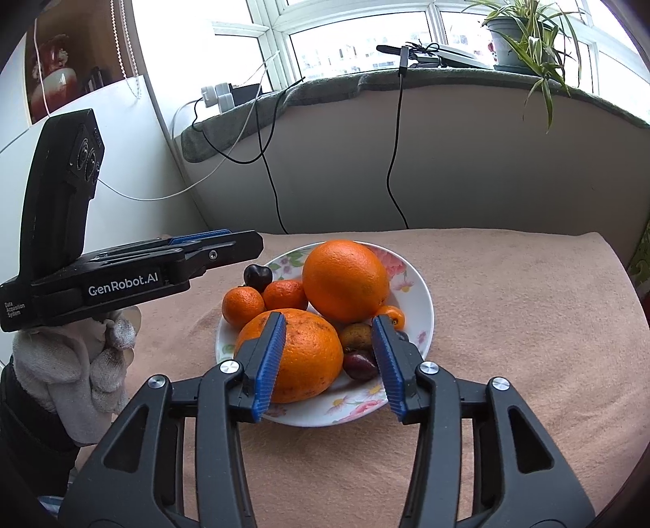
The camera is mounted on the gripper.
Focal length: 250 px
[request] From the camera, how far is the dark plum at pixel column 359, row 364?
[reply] 15.1 centimetres
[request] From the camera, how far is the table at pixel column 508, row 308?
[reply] 17.7 centimetres
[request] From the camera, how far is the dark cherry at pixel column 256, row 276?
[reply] 22.4 centimetres
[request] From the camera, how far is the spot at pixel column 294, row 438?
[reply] 14.2 centimetres
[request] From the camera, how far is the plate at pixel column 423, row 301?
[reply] 17.8 centimetres
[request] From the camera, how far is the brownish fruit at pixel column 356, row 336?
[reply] 17.2 centimetres
